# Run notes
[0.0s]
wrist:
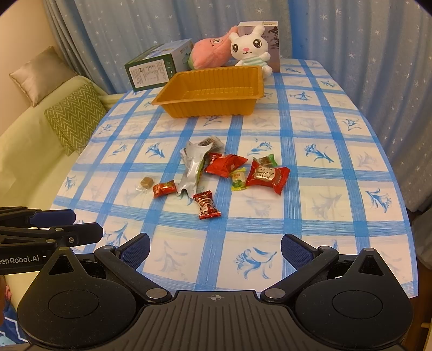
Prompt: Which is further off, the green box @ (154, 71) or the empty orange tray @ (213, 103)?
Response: The green box

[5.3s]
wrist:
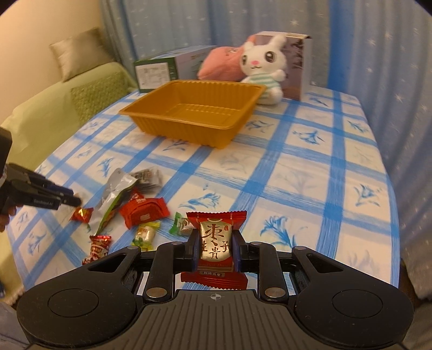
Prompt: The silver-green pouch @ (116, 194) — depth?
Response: About 10.7 inches

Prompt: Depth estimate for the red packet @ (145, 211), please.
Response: About 10.0 inches

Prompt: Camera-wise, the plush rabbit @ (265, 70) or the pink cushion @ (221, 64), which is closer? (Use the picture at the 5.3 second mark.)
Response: The plush rabbit

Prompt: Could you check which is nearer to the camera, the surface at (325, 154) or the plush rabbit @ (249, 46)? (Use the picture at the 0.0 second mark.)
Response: The surface at (325, 154)

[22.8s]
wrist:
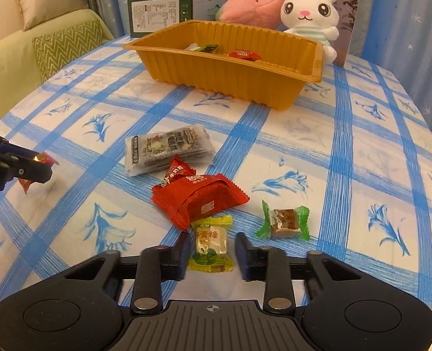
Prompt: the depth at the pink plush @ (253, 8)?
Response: About 17.0 inches

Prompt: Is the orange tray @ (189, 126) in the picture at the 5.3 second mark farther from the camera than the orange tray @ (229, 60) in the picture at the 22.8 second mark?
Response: Yes

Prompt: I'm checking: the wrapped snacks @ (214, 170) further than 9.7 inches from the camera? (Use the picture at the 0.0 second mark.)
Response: Yes

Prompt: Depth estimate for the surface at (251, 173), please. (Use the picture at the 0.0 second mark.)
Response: About 13.4 inches

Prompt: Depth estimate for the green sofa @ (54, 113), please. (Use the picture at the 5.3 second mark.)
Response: About 38.4 inches

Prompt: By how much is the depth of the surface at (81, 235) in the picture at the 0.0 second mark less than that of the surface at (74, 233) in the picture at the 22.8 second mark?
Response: 0.9 inches

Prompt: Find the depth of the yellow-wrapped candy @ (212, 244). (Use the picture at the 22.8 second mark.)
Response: About 6.2 inches

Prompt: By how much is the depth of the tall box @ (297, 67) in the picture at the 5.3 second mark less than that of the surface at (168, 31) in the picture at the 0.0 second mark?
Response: 14.2 inches

